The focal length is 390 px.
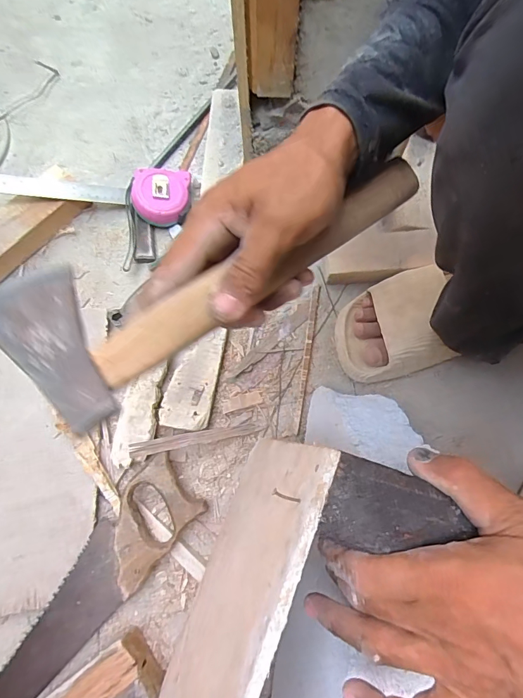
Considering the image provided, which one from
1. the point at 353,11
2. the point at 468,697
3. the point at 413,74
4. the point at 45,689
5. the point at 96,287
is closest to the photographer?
the point at 468,697

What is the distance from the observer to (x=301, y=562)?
206mm

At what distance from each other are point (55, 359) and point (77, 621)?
0.375 m

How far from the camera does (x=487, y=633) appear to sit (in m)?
0.180

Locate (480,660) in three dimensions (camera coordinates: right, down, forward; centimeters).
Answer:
(10.2, 14.5, 18.3)

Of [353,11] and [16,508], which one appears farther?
[16,508]

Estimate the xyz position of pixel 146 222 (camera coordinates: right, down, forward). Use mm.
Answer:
(-165, -181, 564)

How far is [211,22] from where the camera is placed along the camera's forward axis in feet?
2.260

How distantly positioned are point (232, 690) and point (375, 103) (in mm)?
339

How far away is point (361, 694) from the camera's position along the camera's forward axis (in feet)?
0.686

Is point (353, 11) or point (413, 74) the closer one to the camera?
point (413, 74)

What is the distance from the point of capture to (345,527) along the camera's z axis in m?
0.212

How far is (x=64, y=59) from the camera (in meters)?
0.680

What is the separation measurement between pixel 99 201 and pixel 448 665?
61.3cm

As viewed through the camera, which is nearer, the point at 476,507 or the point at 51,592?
the point at 476,507

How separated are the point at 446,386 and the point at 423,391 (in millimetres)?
31

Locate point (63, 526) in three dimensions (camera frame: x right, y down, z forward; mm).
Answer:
(-227, 203, 450)

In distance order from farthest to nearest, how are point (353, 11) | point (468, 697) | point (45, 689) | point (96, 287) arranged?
point (96, 287)
point (45, 689)
point (353, 11)
point (468, 697)

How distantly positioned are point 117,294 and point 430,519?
1.561 ft

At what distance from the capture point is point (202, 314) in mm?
230

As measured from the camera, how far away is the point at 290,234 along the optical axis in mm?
215

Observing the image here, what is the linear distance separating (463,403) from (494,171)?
0.406 meters

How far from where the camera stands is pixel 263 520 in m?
0.287
